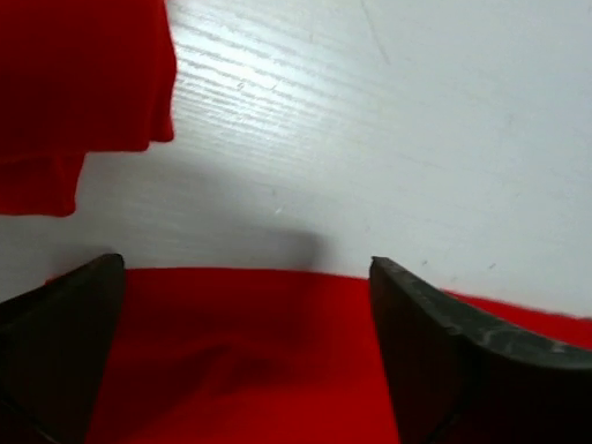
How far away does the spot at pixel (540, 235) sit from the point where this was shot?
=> 218 mm
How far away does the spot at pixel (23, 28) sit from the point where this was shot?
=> 70 mm
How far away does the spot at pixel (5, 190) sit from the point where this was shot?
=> 100 mm
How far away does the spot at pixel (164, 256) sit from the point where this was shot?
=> 155 mm
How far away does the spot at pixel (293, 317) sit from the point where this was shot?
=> 178 mm
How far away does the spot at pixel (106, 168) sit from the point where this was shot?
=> 140 mm
